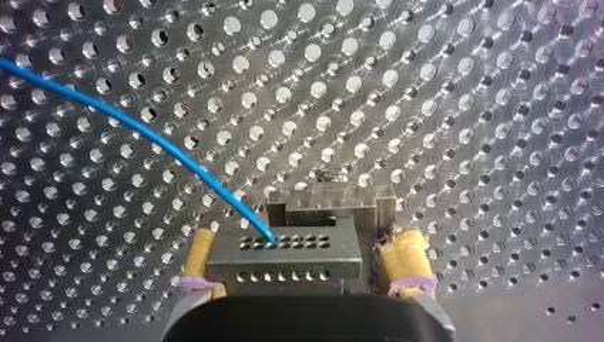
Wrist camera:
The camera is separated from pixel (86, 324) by 34.8 cm.
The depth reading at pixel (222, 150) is 27.9 cm.
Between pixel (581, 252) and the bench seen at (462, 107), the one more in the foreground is the bench seen at (462, 107).
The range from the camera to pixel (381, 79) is 25.7 cm.
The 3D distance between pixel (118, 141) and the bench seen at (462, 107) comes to 21.8 cm.
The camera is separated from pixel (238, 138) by 27.5 cm.
